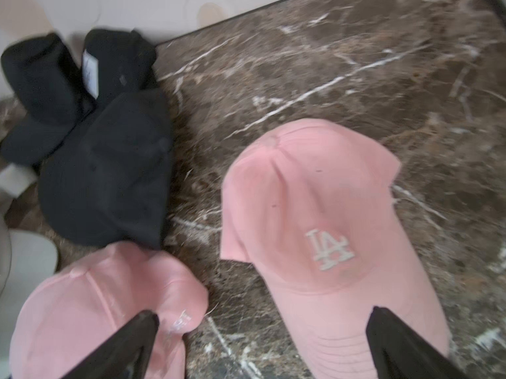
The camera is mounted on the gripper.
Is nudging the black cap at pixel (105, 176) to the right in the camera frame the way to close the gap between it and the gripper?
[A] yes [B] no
[A] yes
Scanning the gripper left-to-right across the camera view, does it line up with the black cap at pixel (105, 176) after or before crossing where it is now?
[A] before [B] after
[A] before
